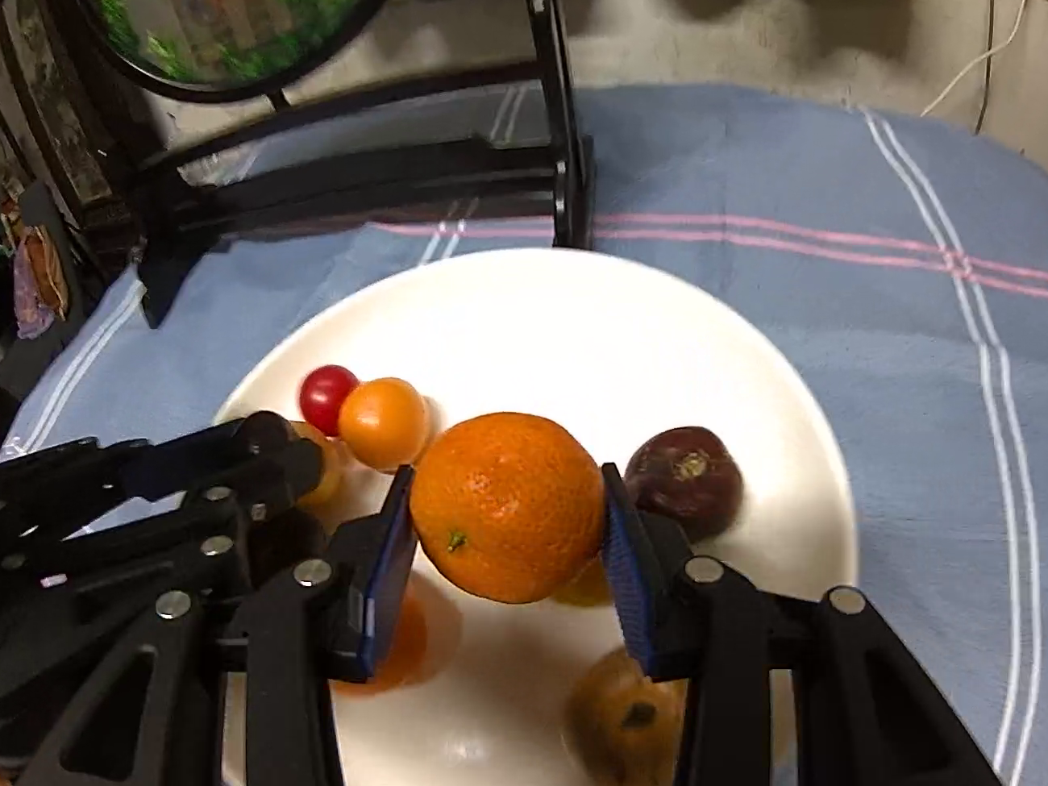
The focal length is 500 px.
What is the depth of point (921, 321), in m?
0.174
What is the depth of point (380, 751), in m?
0.124
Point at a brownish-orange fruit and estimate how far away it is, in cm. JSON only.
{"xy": [626, 721], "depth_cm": 9.8}
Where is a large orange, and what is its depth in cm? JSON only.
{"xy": [509, 508], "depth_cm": 9.1}
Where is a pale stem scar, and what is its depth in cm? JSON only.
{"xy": [690, 463], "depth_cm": 15.1}
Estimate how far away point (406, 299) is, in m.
0.231
